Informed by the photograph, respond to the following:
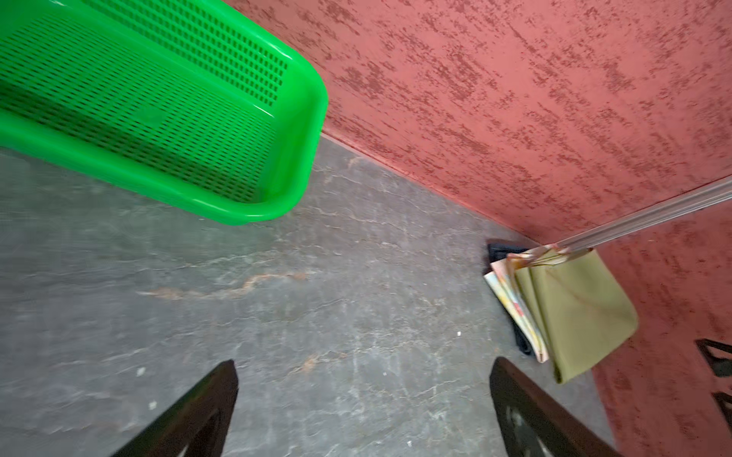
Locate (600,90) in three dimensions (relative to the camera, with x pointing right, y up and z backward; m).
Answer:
(0.369, 0.198, -0.399)

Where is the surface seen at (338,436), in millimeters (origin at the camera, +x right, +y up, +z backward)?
(-27, -219, -287)

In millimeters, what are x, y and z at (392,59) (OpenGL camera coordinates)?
(44, 231, -381)

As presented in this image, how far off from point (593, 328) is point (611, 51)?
445mm

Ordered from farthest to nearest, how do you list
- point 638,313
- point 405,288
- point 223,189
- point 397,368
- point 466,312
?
point 638,313, point 466,312, point 405,288, point 397,368, point 223,189

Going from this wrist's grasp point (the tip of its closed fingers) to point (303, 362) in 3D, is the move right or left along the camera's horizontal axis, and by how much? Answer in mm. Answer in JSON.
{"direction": "left", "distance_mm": 69}

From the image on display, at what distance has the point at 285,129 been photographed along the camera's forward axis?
0.398 m

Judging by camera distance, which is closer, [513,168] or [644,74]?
[644,74]

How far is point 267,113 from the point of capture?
409 millimetres

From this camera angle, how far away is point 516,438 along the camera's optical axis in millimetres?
81

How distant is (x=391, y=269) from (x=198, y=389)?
361 mm

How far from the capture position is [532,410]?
2.81 inches

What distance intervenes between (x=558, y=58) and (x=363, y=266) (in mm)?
397

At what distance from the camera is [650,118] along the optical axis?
43.5cm

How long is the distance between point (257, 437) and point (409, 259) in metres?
0.308

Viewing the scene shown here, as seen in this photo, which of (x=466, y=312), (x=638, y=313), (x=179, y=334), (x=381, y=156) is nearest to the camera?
(x=179, y=334)

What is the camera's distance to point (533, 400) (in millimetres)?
72

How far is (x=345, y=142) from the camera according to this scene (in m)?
0.513

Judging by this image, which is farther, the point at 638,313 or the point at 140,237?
the point at 638,313

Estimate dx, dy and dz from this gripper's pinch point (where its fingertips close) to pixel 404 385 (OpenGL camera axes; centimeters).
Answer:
(5.8, -15.3, -25.8)

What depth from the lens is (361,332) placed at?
35.1cm

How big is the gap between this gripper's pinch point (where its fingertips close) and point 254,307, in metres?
0.240

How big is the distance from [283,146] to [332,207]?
0.112m

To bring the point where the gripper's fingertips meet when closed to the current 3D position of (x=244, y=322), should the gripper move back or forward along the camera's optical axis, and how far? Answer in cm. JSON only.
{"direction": "forward", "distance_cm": 19.0}

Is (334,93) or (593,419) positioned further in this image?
(593,419)

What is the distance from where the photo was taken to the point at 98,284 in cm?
23.6

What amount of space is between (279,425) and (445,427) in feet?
0.768
